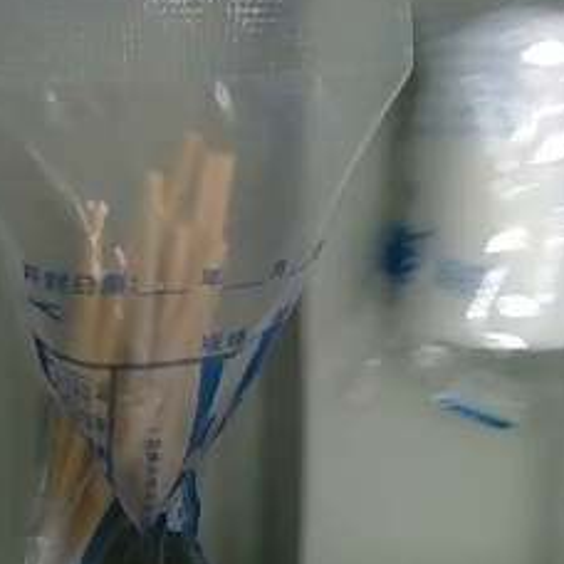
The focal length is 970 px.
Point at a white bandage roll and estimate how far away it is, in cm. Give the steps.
Location: (520, 110)
Endpoints: (494, 350), (528, 8)
Span in pixels = sqrt((528 - 494)^2 + (350 - 8)^2) = 344 px
Actual span: about 5.4 cm
Distance from the camera = focal length * actual span / span in pixels = 970 * 5.4 / 344 = 15.2 cm
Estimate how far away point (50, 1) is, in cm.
10.3
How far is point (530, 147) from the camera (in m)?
0.152
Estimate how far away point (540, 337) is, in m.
0.159
